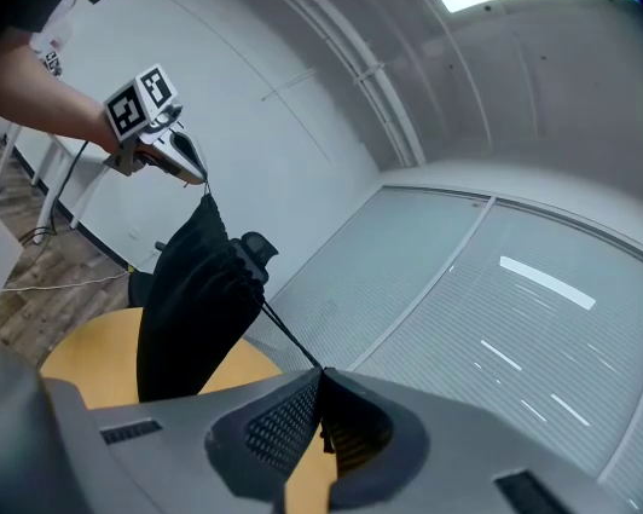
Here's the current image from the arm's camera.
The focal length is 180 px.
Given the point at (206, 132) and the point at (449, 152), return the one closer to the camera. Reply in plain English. The point at (206, 132) is nearer.
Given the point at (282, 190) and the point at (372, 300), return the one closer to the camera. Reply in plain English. The point at (372, 300) is nearer.
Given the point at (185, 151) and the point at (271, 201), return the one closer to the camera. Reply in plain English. The point at (185, 151) is nearer.
